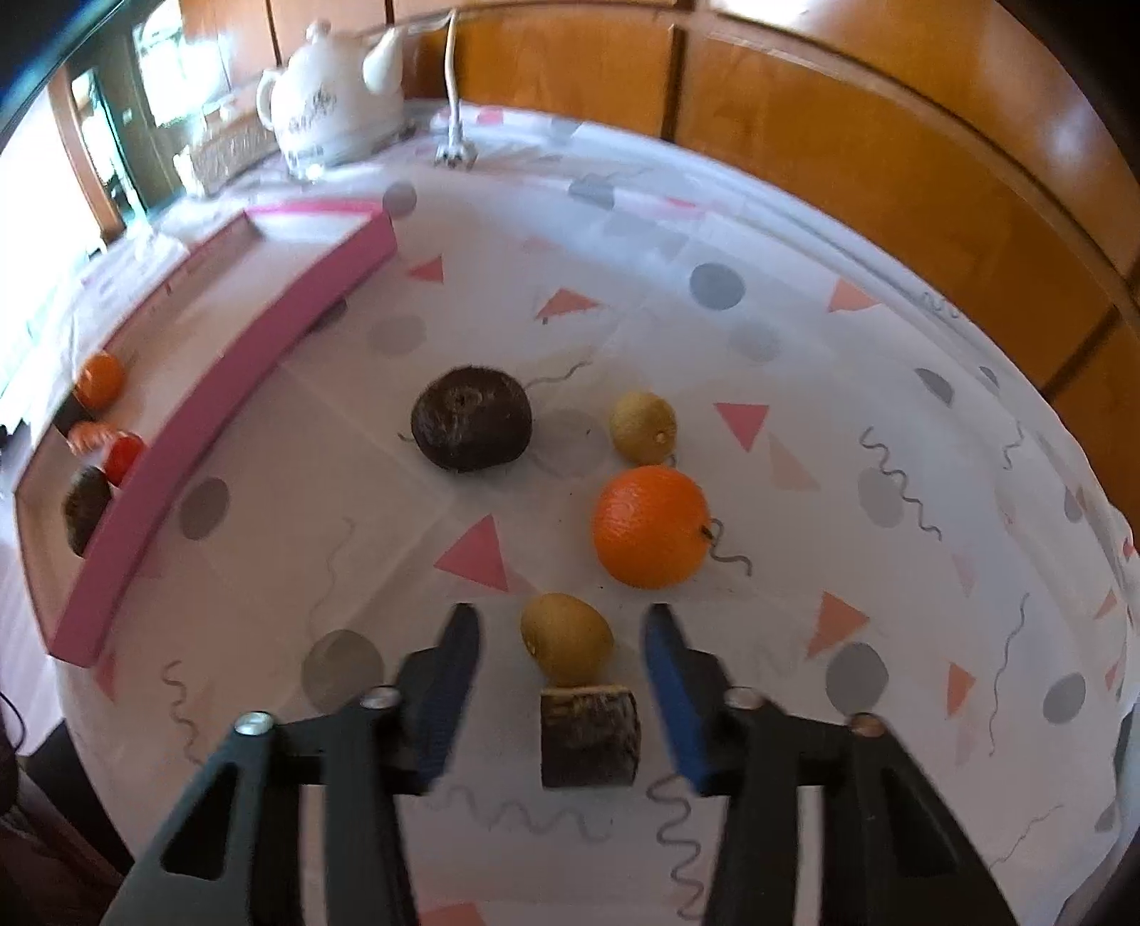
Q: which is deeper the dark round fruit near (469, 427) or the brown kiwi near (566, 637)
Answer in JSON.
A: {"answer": "dark round fruit"}
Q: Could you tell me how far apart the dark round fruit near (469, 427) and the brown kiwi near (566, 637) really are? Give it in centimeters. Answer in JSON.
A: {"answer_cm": 7.7}
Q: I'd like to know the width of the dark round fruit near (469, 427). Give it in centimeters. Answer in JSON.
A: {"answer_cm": 4.5}
